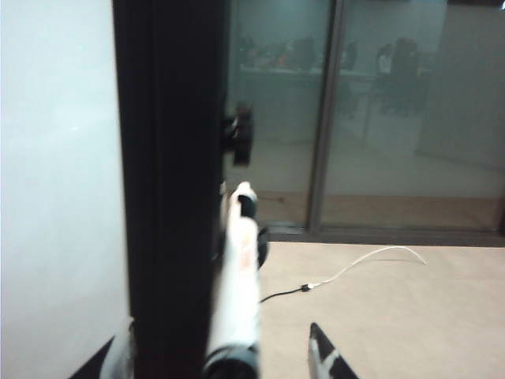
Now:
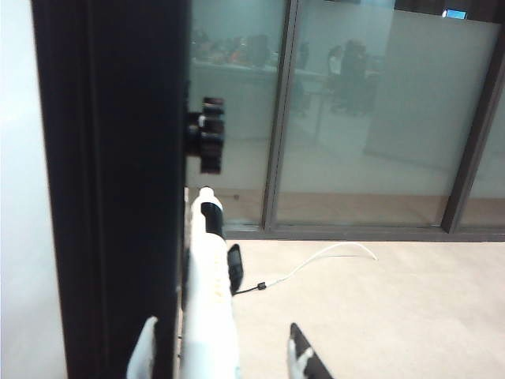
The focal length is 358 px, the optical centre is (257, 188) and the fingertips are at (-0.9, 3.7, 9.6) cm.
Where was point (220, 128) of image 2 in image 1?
[249, 130]
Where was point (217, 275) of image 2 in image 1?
[246, 251]
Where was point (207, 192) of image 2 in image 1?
[243, 186]
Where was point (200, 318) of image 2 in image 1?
[230, 282]
